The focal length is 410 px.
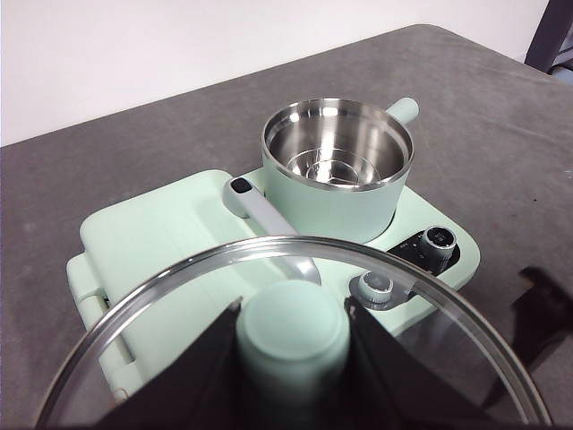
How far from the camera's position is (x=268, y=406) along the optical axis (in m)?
0.094

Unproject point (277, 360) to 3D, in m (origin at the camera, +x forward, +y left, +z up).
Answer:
(0.087, 0.003, -0.031)

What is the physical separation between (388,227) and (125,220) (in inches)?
10.84

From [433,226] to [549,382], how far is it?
18.3 centimetres

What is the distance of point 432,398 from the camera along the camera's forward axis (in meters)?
0.072

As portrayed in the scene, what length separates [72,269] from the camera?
376 mm

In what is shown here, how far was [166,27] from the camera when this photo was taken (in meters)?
0.664

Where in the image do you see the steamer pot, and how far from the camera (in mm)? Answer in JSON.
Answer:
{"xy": [336, 171], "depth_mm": 468}

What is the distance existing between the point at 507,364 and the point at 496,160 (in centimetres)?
57.6

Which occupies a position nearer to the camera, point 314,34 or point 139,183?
point 139,183

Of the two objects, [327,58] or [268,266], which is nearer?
[268,266]

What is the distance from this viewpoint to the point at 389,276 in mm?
162

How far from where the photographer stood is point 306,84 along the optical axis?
2.570ft

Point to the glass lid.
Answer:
(180, 296)

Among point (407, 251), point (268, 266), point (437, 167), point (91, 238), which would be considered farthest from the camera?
point (437, 167)

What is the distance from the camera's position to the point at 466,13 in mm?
1107

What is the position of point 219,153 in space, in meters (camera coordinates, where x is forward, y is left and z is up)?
(0.625, 0.113, 0.095)

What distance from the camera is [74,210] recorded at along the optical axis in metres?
0.534

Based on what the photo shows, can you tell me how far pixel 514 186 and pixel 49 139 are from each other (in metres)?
0.707
